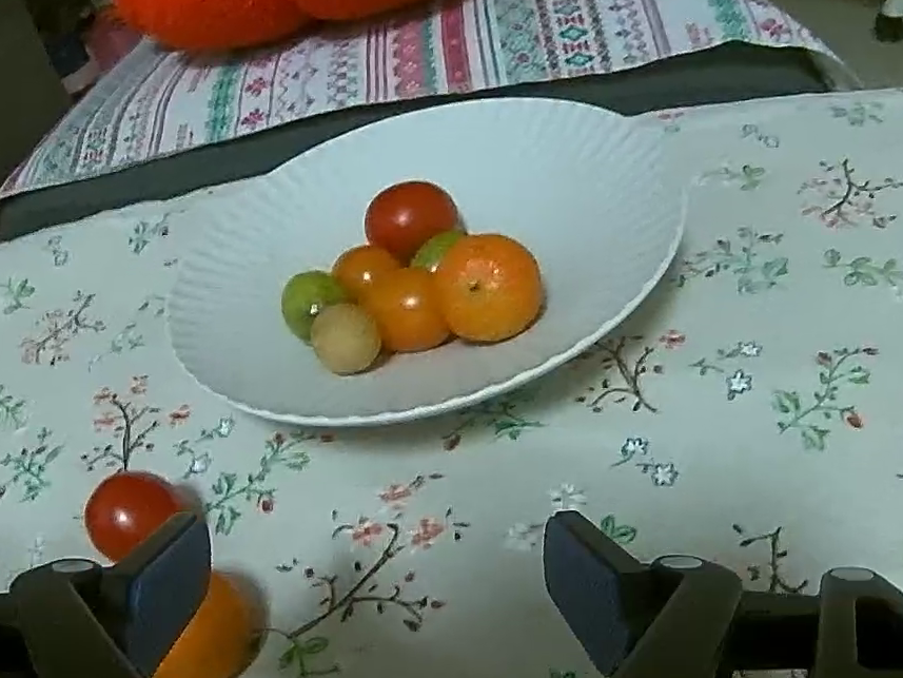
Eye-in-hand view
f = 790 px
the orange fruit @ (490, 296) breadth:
35 mm
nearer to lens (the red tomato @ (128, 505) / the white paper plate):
The red tomato
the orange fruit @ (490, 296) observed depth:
252 mm
